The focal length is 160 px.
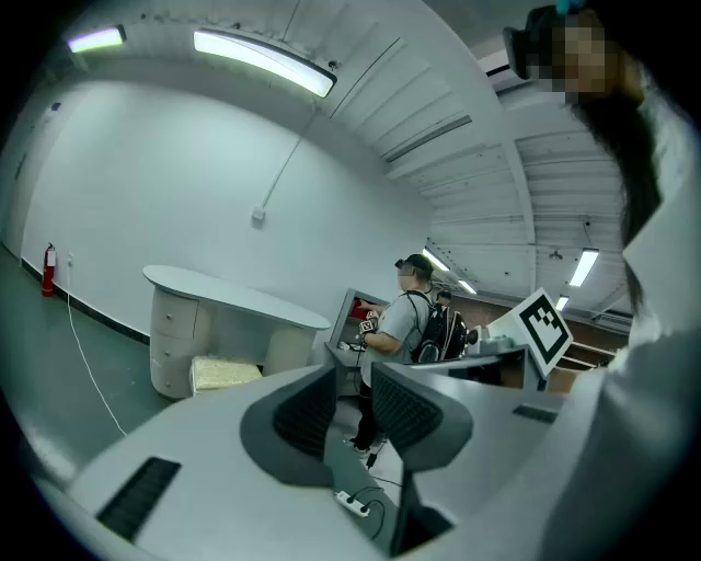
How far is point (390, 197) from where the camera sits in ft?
6.012

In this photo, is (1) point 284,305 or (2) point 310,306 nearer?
(1) point 284,305

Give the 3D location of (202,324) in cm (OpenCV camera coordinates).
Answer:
(-83.0, 24.9, 71.5)

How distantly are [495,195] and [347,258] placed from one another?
6.369 feet

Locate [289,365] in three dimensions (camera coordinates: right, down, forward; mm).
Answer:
(-390, 538, 937)

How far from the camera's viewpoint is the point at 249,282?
3.909 ft

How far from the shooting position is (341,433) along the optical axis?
1.028 m

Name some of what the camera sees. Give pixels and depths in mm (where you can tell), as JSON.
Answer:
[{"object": "power strip", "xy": [351, 502]}, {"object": "table", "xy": [230, 294], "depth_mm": 856}, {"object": "stool", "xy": [223, 373], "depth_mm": 618}]

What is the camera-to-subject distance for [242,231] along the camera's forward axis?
1.121 metres

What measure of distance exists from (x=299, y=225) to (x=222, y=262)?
689mm

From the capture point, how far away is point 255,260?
47.29 inches

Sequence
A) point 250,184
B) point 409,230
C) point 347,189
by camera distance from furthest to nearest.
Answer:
point 409,230
point 347,189
point 250,184

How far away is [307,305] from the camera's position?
1.468 metres

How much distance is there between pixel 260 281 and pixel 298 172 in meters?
0.997

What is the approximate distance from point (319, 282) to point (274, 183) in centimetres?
94.6

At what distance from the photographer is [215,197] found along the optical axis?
96.7 cm

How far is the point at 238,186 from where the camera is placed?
41.16 inches
